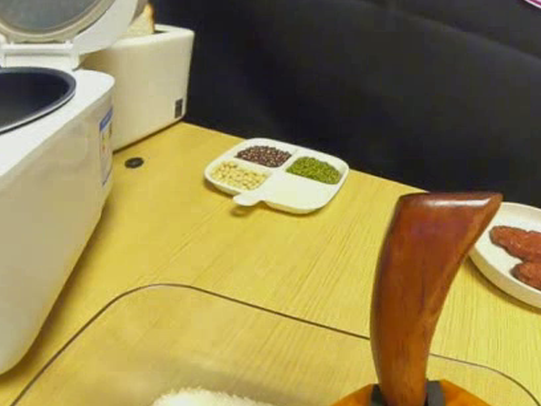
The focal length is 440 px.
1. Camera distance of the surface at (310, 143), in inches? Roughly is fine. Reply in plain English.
From where the picture was taken, the surface at (310, 143) is about 27 in away.
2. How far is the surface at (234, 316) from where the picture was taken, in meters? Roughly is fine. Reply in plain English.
From the lens, the surface at (234, 316) is about 0.32 m away.
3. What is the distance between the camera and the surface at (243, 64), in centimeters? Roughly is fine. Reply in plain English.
In camera coordinates, the surface at (243, 64) has a depth of 67 cm.
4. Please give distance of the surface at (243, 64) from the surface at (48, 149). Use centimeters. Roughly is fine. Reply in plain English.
The 3D distance between the surface at (243, 64) and the surface at (48, 149) comes to 48 cm.
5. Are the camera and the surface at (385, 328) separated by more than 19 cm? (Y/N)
N
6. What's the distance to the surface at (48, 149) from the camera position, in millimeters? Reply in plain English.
The z-distance from the camera to the surface at (48, 149) is 246 mm.
